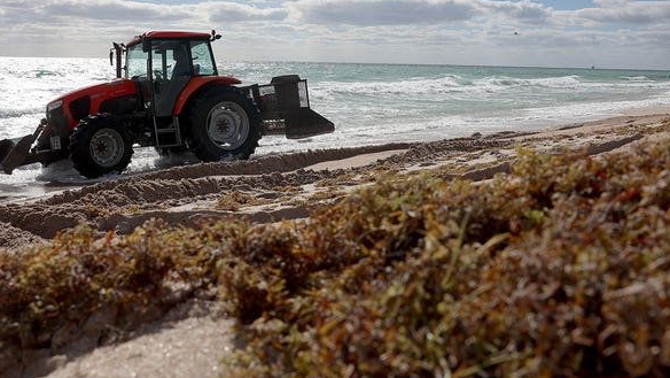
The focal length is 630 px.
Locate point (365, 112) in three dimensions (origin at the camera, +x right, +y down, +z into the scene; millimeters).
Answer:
(1057, -2673, 21917)

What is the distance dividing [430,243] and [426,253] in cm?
6

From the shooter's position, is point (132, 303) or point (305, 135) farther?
point (305, 135)

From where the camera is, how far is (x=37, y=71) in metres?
44.3

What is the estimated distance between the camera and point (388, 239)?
2153 mm

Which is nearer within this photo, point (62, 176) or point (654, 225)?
point (654, 225)

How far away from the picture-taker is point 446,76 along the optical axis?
5577cm

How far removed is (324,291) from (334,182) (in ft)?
19.7

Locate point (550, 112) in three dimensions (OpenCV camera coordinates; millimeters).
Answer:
(7980, -2852, 23397)

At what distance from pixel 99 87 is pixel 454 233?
9.59m

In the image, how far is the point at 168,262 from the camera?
2.41 m

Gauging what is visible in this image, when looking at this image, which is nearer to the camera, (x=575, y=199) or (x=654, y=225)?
(x=654, y=225)

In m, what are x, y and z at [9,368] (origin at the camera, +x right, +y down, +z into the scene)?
(-1.09, 0.60, 2.12)

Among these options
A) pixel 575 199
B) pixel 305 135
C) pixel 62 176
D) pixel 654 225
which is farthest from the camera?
pixel 305 135

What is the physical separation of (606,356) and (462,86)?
143 ft

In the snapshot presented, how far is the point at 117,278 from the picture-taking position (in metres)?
2.29

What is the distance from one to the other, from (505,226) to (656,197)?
472mm

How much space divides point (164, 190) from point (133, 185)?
1.26 ft

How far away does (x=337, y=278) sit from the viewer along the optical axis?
2.08 metres

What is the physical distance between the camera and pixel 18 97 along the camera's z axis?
25498 millimetres

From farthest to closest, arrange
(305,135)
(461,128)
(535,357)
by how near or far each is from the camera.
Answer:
(461,128) → (305,135) → (535,357)

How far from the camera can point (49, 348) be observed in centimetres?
219

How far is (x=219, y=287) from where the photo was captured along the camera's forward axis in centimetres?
225
